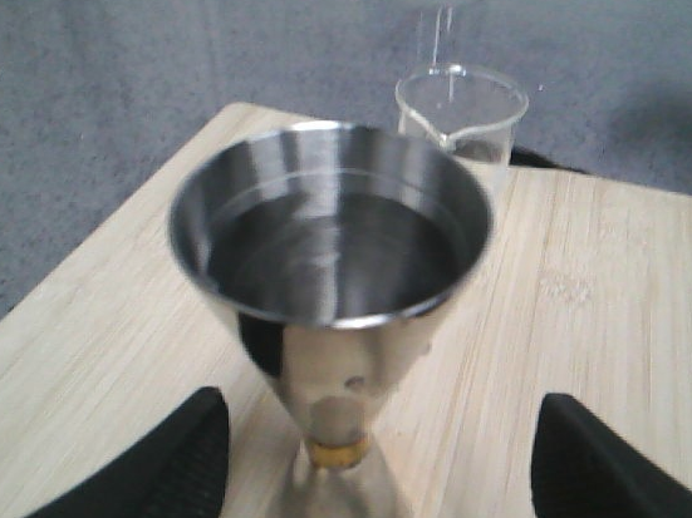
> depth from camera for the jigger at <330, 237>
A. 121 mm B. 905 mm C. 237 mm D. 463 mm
A. 121 mm
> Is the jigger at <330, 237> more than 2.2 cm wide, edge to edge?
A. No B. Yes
B. Yes
